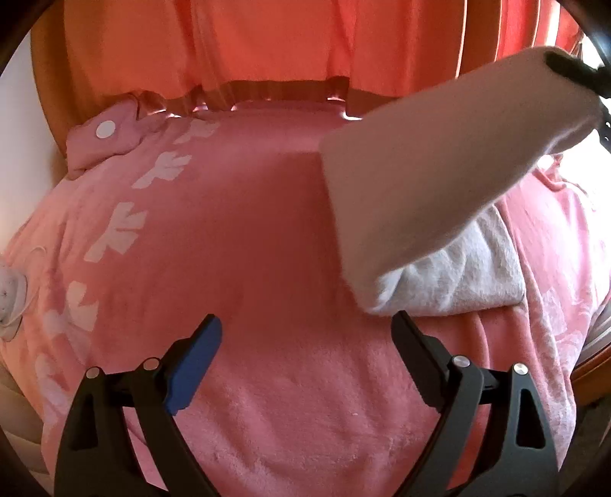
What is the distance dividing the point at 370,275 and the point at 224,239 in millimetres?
165

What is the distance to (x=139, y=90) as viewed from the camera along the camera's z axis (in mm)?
350

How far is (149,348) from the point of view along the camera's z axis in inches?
6.53

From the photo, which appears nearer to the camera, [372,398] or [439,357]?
[439,357]

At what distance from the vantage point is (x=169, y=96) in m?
0.397

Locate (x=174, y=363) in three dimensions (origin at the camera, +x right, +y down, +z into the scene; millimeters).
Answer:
(-48, 41, 70)

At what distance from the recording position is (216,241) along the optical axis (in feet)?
0.800

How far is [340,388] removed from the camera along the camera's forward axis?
0.158 m

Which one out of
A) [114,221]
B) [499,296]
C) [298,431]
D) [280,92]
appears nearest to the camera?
[298,431]

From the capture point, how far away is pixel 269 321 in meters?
0.192

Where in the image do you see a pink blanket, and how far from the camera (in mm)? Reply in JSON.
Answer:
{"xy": [237, 237], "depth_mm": 248}

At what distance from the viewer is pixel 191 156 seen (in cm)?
35.3

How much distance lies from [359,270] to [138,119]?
0.593 metres

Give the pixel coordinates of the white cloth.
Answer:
[431,199]

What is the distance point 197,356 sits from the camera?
0.084 meters

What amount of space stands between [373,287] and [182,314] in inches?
6.54

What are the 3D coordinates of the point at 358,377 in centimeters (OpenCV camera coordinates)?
(4.3, 10.0, 16.3)

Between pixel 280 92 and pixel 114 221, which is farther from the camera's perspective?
pixel 280 92

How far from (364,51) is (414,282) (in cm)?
45.0
